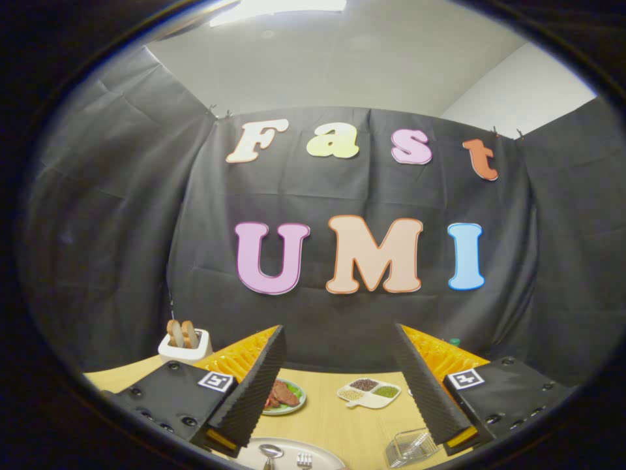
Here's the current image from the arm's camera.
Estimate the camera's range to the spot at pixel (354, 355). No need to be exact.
25 in
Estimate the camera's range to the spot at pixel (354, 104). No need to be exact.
72 in
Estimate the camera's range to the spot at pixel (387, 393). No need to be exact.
16 in
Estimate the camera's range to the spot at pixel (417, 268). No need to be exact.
27 in
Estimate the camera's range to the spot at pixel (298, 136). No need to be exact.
36 in
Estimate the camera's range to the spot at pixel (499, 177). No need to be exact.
27 in
